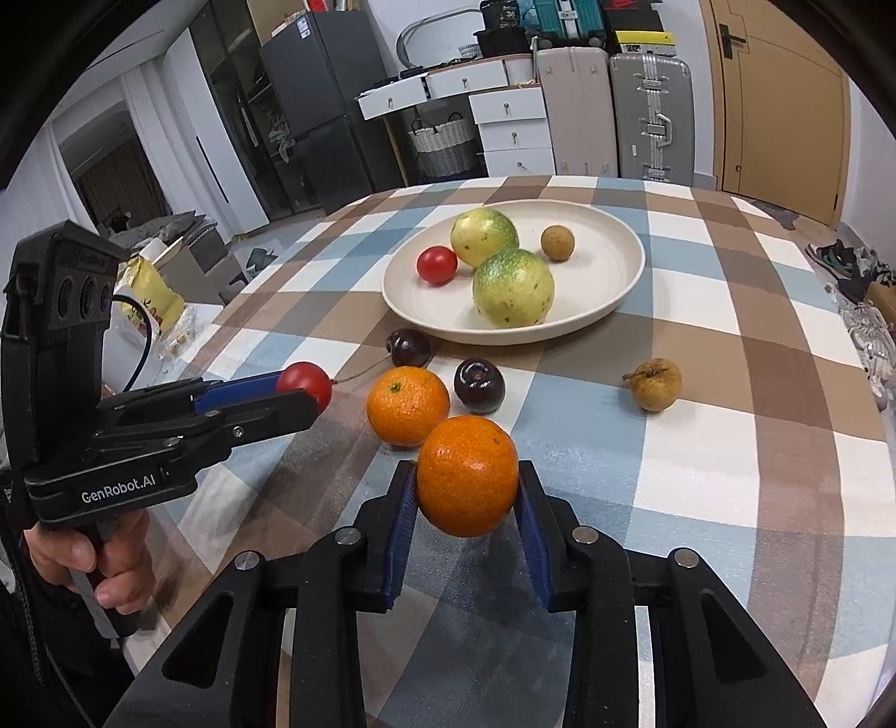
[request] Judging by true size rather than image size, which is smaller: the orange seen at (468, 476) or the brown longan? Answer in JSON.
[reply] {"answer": "brown longan"}
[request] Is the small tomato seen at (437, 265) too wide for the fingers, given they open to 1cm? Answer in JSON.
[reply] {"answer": true}
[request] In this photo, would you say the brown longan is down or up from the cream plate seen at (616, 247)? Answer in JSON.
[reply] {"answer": "down"}
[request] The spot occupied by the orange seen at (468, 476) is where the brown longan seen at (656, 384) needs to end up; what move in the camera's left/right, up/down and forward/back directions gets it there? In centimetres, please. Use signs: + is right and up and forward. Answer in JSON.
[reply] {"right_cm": -8.8, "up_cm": -2.8, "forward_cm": -4.3}
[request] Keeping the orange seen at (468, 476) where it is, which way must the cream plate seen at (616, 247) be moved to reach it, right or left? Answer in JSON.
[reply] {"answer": "left"}
